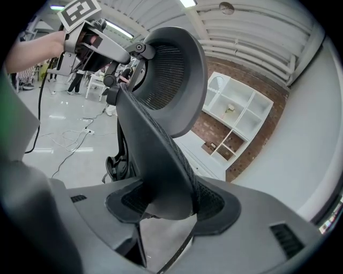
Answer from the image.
Estimate how far the spot at pixel [203, 132] lies from the spot at pixel [239, 80] in the physical scene.
A: 174 cm
B: 121 cm

B

What's the camera depth reading for the spot at pixel [242, 126]?
A: 99 cm
B: 177 cm
C: 560 cm
D: 315 cm

A

What's the depth of the spot at pixel [238, 72] in this frame?
A: 64 cm
B: 103 cm

B

How far is the spot at pixel [114, 134] located from the spot at pixel [242, 126]?
A: 25 cm
B: 109 cm
C: 227 cm
D: 52 cm

C

